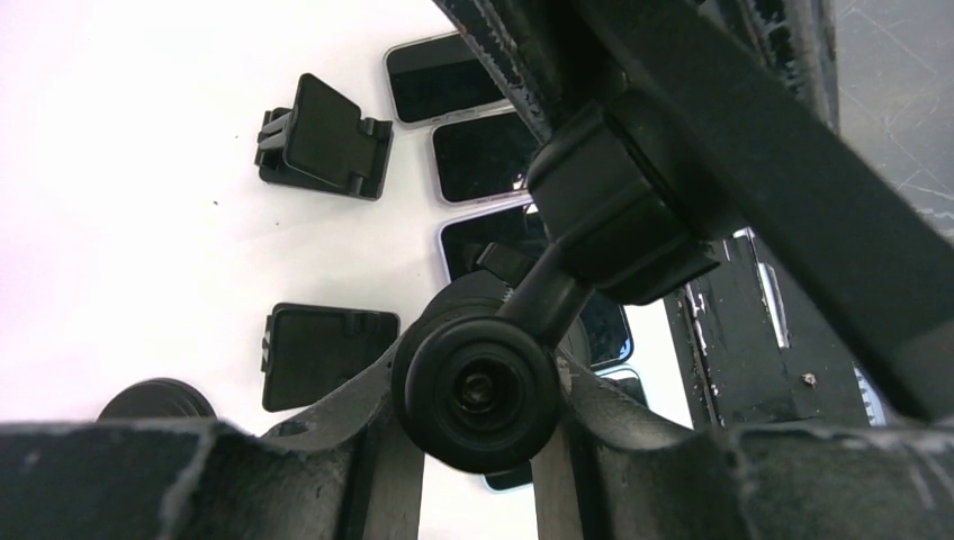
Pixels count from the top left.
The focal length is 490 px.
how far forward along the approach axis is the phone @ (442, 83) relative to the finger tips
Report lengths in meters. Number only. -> 0.323
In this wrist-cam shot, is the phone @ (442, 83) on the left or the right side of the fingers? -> left
